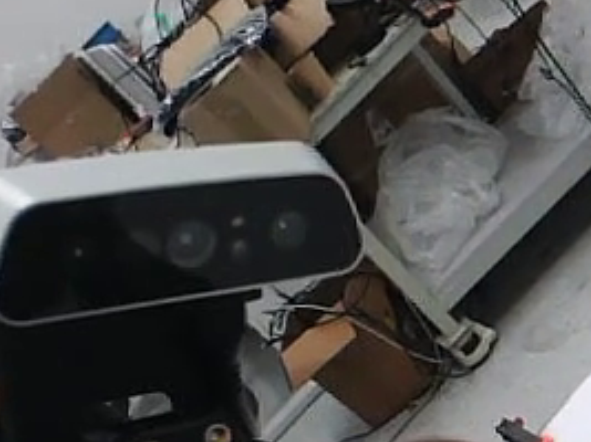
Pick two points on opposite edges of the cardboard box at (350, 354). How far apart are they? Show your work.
Real span: about 34.0 cm
Edges: (321, 295), (384, 420)
Span in the image = sqrt((384 - 321)^2 + (420 - 295)^2) = 140 px
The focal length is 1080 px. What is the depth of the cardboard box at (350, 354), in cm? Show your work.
Depth = focal length * real span / span in the image = 1080 * 34.0 / 140 = 262.3 cm
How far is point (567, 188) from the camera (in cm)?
273.2
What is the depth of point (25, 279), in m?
0.189
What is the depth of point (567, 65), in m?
2.910
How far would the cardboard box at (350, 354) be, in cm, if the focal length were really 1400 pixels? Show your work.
Depth = focal length * real span / span in the image = 1400 * 34.0 / 140 = 340.0 cm
